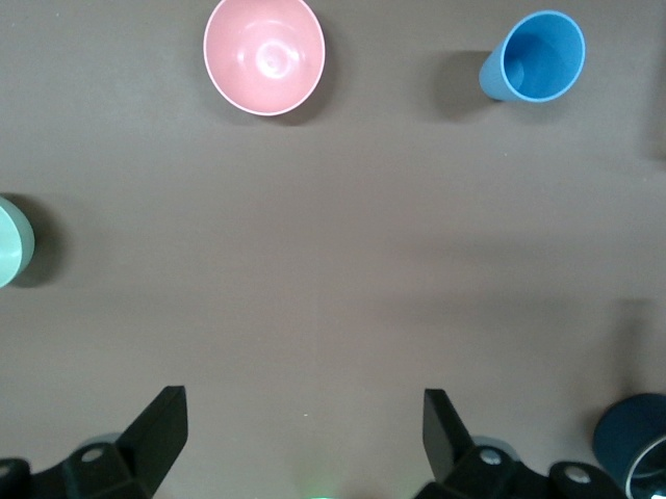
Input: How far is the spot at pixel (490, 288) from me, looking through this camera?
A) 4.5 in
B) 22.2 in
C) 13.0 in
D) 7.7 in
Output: B
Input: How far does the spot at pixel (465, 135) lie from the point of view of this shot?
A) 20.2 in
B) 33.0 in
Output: A
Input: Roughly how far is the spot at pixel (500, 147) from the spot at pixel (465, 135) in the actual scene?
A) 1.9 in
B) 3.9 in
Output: A
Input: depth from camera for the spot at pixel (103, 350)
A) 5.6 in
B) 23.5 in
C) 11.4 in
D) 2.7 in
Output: B
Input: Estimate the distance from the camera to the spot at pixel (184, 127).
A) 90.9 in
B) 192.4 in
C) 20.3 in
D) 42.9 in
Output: C
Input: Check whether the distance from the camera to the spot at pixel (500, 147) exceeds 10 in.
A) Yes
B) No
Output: A
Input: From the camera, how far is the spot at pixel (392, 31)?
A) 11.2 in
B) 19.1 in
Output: B
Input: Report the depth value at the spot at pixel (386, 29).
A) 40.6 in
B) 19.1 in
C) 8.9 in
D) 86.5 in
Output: B
